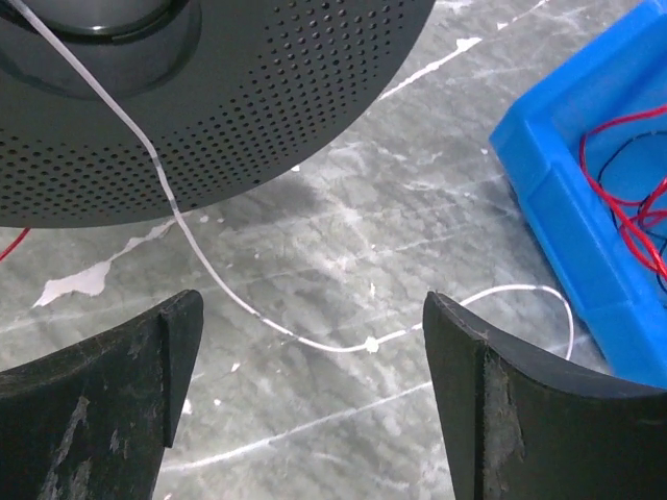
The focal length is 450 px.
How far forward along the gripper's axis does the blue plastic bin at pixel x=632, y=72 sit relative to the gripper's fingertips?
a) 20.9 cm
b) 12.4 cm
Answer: b)
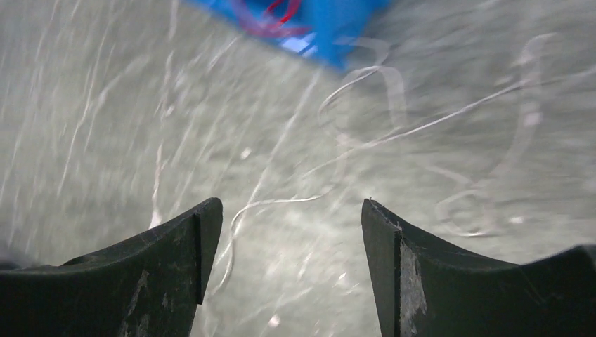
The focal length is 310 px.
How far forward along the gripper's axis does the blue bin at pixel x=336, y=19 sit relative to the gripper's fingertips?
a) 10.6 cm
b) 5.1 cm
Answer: a)
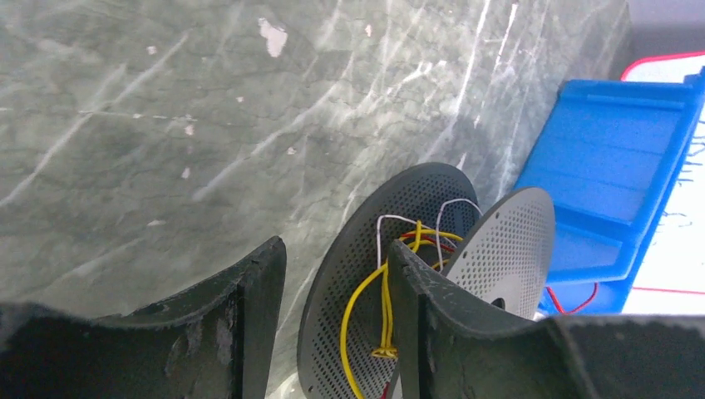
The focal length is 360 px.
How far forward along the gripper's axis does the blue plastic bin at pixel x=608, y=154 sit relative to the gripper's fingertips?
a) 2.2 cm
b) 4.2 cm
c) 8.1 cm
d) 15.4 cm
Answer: d)
